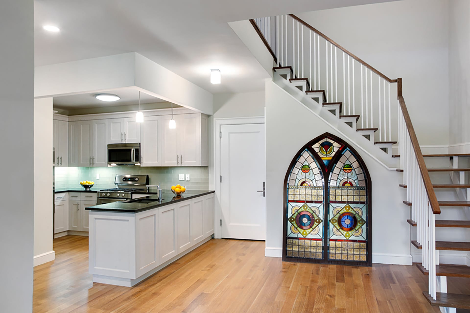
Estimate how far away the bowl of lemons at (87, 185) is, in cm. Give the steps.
Opposite edges: (79, 184), (94, 184)
Actual size ≈ 29.0 cm
Size in the image = 94 - 79 = 15 px
Focal length ≈ 320 px
Depth = focal length · actual size / size in the image = 320 · 29.0 / 15 = 618.7 cm
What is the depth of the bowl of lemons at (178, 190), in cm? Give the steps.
Opposite edges: (171, 190), (185, 190)
Actual size ≈ 22.5 cm
Size in the image = 185 - 171 = 14 px
Depth = focal length · actual size / size in the image = 320 · 22.5 / 14 = 514.3 cm
